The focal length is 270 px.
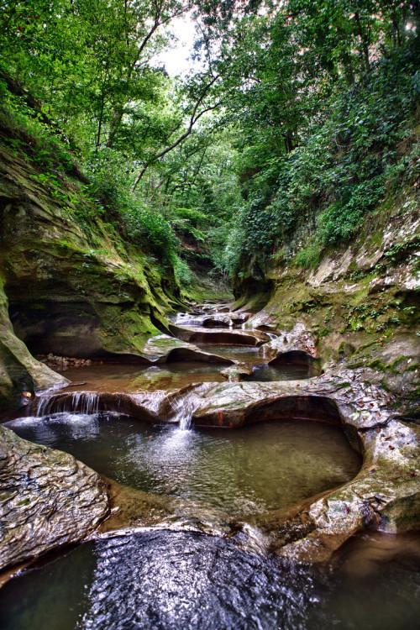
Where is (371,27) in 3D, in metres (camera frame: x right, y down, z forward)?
(4.95, -8.80, 8.13)

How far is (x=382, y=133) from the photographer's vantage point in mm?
6789

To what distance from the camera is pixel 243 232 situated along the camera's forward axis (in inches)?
572

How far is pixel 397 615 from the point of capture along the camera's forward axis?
167cm

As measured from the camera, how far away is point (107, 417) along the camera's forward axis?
486 centimetres

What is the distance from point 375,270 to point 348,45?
7.92m

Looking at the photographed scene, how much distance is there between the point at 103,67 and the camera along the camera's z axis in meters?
10.4

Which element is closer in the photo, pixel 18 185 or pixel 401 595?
pixel 401 595

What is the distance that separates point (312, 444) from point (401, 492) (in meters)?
1.50

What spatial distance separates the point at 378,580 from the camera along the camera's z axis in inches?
73.7

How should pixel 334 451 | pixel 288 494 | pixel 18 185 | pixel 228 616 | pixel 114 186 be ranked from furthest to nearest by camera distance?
pixel 114 186 > pixel 18 185 > pixel 334 451 > pixel 288 494 > pixel 228 616

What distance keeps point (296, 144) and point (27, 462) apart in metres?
15.8

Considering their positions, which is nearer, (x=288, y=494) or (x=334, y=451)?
(x=288, y=494)

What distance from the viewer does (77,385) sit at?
5.45 meters

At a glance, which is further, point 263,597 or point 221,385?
point 221,385

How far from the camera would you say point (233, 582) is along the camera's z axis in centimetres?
188

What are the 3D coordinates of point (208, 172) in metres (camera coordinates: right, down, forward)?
(-0.13, -14.30, 26.69)

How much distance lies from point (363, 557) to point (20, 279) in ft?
24.1

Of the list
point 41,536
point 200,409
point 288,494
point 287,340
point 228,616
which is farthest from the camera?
point 287,340

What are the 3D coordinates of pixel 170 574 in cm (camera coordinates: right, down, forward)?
(-28, 189, 193)

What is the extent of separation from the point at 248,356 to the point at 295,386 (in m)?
3.39

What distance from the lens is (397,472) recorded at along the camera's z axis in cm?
270

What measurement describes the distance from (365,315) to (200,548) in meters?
4.88
